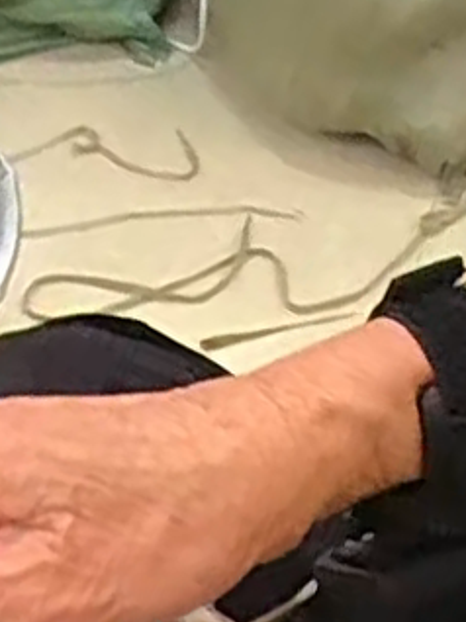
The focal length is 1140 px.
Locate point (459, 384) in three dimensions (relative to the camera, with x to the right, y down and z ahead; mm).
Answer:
(55, 18, 275)

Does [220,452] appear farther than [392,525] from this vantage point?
No

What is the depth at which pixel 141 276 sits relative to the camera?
110.6cm

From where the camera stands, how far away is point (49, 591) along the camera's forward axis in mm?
234

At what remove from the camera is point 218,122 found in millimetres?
1258

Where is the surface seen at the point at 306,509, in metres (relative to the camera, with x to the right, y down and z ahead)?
(0.017, 0.045, 0.261)

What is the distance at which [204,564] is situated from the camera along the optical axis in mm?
246

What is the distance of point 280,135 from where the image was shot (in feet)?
3.892

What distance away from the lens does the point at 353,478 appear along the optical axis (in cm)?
26.7

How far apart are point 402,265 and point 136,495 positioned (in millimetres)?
882

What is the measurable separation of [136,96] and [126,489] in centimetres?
111.9

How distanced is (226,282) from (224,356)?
3.64 inches

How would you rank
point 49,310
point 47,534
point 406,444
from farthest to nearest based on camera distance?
point 49,310 → point 406,444 → point 47,534

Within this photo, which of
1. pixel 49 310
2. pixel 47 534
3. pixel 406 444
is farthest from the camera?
pixel 49 310

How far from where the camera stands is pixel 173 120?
4.170 feet

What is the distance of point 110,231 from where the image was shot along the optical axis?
3.782 ft

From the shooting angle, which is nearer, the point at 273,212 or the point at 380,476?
the point at 380,476

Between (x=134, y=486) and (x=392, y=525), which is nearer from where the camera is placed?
(x=134, y=486)

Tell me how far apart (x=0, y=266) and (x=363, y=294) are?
0.632 metres

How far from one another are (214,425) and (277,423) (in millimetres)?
14

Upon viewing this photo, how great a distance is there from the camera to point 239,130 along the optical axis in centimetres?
123.0

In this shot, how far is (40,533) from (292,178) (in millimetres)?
947

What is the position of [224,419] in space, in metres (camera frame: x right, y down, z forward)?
(-0.002, 0.024, 0.259)
